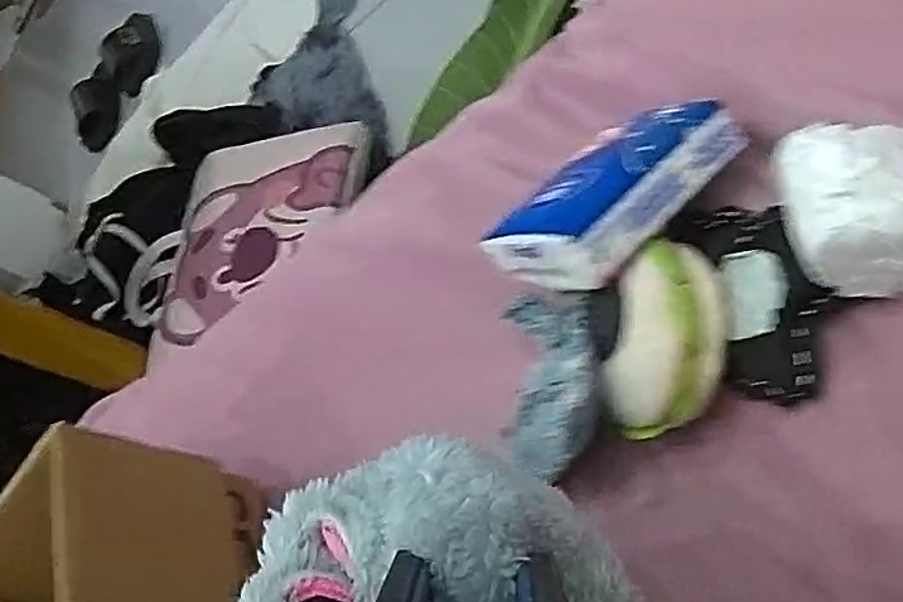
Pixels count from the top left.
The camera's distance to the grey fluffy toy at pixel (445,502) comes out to 5.5 inches.
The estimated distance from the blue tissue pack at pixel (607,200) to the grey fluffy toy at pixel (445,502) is 5.4 inches.
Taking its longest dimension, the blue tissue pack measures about 3.0 inches.
